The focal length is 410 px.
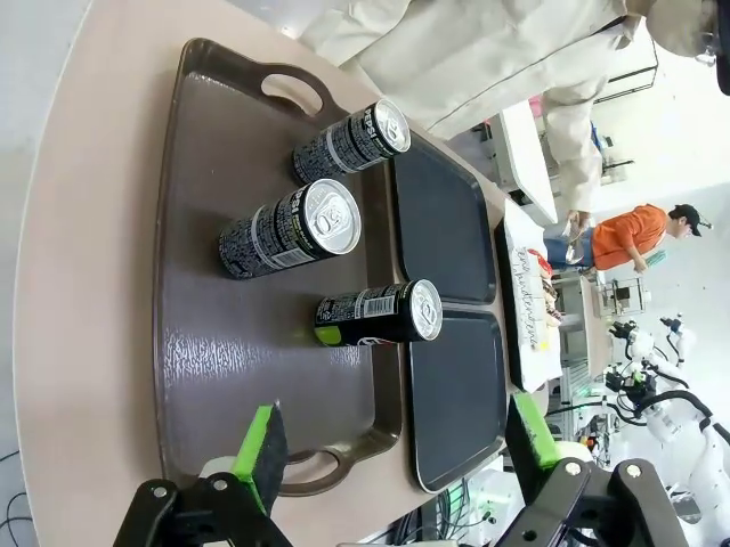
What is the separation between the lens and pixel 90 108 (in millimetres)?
249

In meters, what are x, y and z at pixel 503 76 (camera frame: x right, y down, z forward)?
(0.248, -0.362, 0.651)

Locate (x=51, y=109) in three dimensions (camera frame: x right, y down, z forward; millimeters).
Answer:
(-230, -124, 223)

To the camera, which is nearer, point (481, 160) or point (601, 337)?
point (601, 337)

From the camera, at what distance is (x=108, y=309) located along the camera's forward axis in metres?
0.251

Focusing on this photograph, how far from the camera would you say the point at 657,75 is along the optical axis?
3115 mm

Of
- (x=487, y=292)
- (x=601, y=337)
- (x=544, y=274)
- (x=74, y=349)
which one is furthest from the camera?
(x=601, y=337)

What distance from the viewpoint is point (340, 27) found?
58.5 centimetres

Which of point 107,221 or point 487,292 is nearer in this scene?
point 107,221

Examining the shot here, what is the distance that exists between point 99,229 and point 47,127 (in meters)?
0.090

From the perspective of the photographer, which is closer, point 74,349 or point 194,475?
point 74,349

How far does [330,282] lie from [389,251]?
0.094 m

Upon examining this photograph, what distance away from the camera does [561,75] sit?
64.1 cm

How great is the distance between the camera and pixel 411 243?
1.893 ft

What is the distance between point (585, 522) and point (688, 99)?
4.627 meters

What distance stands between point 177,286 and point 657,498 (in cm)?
31.2

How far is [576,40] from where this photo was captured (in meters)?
0.564

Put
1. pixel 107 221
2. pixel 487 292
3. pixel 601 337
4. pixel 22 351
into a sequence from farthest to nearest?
pixel 601 337, pixel 487 292, pixel 107 221, pixel 22 351

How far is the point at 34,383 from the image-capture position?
20.0cm

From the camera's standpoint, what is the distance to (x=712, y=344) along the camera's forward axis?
296.8 centimetres

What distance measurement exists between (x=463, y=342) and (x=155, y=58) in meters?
0.585

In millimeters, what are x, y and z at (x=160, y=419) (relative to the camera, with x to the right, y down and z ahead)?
(-146, 101, 260)

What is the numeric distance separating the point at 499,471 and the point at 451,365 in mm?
630
